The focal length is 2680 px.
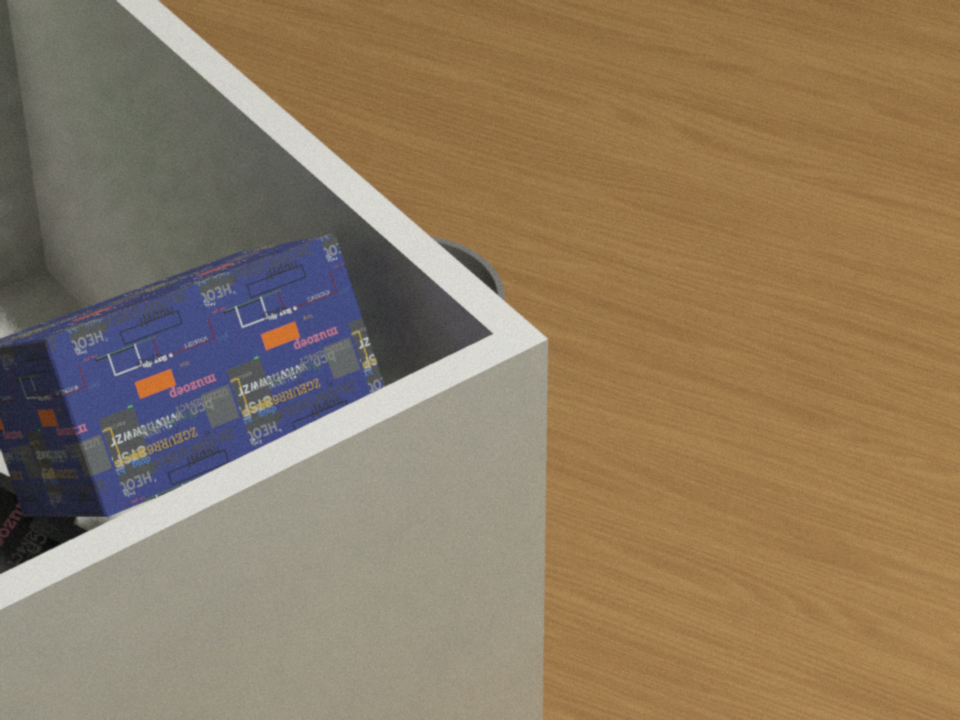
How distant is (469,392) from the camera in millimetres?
943

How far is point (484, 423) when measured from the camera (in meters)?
0.958

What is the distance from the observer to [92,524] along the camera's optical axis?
1.192 metres

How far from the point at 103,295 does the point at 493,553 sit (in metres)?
0.341

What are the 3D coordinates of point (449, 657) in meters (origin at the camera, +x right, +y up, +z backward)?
(-0.012, -0.114, -1.025)

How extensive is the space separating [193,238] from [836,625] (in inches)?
12.67

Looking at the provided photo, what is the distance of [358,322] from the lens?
0.978 m

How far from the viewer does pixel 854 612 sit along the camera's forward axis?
3.788ft

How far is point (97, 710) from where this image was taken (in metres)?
0.914

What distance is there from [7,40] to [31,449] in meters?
0.331

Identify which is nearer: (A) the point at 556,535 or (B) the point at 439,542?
(B) the point at 439,542

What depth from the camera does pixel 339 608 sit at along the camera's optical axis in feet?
3.167

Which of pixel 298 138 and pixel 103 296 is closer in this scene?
pixel 298 138

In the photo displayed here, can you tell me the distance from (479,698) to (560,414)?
0.227 metres

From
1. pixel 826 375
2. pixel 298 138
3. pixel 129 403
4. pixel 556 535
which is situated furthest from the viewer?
pixel 826 375

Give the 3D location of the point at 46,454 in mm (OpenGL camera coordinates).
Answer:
(-154, -33, -950)

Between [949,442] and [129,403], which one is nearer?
[129,403]

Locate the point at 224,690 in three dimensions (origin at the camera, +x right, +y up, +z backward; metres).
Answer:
(-0.091, -0.117, -0.951)

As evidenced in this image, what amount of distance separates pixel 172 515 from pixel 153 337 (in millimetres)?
77

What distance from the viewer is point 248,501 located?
0.902 m

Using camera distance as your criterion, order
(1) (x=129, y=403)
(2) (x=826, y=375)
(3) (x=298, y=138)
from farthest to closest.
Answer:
1. (2) (x=826, y=375)
2. (3) (x=298, y=138)
3. (1) (x=129, y=403)

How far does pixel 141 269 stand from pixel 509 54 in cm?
32.7

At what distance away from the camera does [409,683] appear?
1.018 meters
